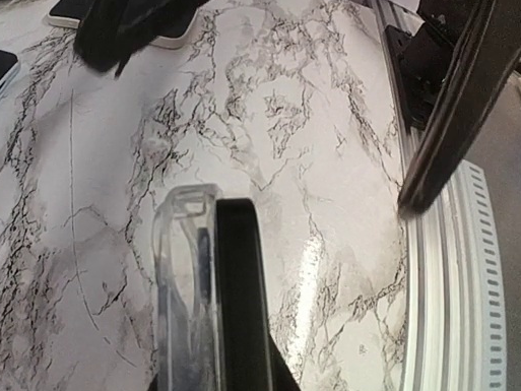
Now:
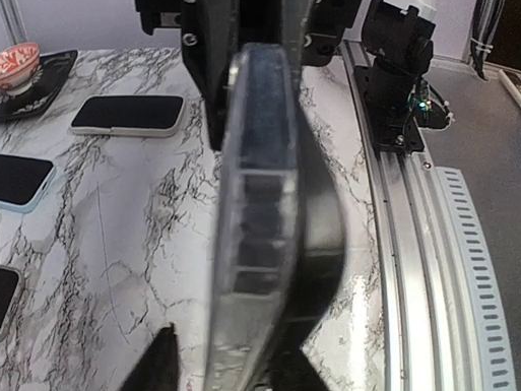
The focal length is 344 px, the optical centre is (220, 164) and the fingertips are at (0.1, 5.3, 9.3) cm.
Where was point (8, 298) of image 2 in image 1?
out of view
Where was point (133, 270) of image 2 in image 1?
[110, 222]
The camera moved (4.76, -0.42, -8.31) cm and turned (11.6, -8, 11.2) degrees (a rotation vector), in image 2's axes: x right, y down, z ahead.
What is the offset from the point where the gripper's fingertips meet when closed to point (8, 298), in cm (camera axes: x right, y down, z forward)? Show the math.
Same point in image 1: out of view, so can't triangulate
Estimated depth ≈ 25.3 cm
Right of the camera ≈ -19.1 cm
Down from the camera ≈ 12.0 cm
Offset = (right, down, depth) − fingertips = (-19.1, 12.0, 25.3) − (0.1, 5.3, 9.3) = (-19.2, 6.7, 16.0) cm
If I closed now, would that point be between the fingertips? no
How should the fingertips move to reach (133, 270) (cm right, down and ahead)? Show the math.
Same point in image 1: (110, 222)
Lens distortion: small
Corrected for the turn = (110, 222) rotated by (-11.6, 8, -11.2) degrees = (176, 310)
Shift in x = 176 − 133 = 43 px
Pixels from centre = 176 − 220 = -44 px
Depth = (focal length × move right − pixels from centre × move ahead) ÷ shift = (344 × 4.76 − (-44) × (-8.31)) ÷ 43 = (1637.44 − 365.64) ÷ 43 = 1271.8 ÷ 43 = 29.6 cm
Right of the camera ≈ -7.9 cm
Down from the camera ≈ 9.6 cm
Offset = (right, down, depth) − fingertips = (-7.9, 9.6, 29.6) − (0.1, 5.3, 9.3) = (-8.0, 4.3, 20.3) cm
If I closed now, would that point be between the fingertips? no
